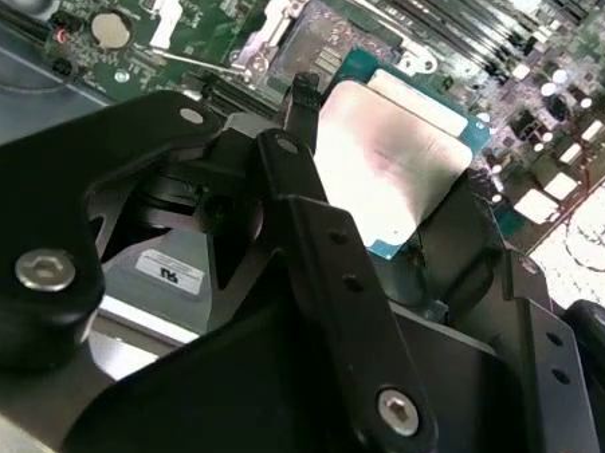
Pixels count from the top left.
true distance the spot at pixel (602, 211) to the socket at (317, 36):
24.3 cm.
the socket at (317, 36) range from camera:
29.0 cm.
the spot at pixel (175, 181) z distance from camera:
10.2 cm.
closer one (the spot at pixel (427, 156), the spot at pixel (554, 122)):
The spot at pixel (427, 156).
